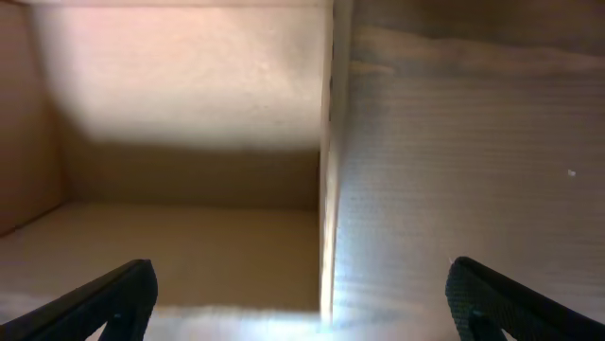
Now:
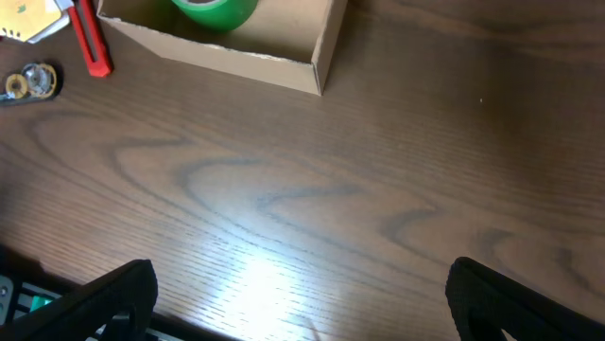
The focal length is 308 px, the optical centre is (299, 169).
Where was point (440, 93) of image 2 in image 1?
[502, 172]
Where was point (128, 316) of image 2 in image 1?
on the gripper
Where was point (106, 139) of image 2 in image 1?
hidden
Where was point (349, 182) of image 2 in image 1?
[383, 306]
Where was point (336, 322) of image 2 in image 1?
out of view
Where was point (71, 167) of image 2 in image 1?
out of view
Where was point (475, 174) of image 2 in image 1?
[555, 269]
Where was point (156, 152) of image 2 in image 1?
hidden
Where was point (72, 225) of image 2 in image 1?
out of view
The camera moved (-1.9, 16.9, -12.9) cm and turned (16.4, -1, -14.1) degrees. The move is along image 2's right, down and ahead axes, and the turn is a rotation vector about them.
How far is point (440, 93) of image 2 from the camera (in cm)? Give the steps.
Same point in image 1: (502, 172)
Lens distortion: small
With the camera's turn undone = (502, 172) rotated by (-16.4, 1, 14.1) degrees = (506, 318)
Parallax in y = 318 - 93 = 225 px
Pixels from centre = 318 - 169 = 149 px
Depth = (focal length · move down - pixels from centre · move ahead) / parallax = (308 · 16.9 - 149 · (-12.9)) / 225 = (5205.2 - (-1922.1)) / 225 = 7127.3 / 225 = 31.7 cm
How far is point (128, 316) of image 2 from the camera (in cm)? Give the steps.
Same point in image 1: it moves with the camera, so can't triangulate
Estimated depth ≈ 8.2 cm
